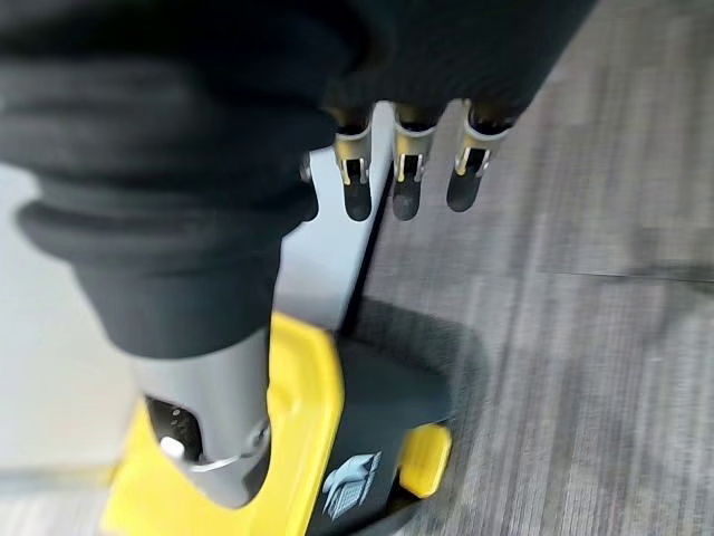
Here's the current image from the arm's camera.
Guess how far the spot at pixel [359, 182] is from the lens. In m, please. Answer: 0.167 metres
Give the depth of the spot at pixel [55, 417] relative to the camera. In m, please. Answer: 0.396 metres
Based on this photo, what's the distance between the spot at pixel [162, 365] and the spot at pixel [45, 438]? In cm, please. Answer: 47.4 centimetres
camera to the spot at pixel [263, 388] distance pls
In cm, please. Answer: 7.8 centimetres
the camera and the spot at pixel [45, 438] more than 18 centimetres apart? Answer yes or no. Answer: yes
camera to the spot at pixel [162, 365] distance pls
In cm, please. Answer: 6.1 centimetres
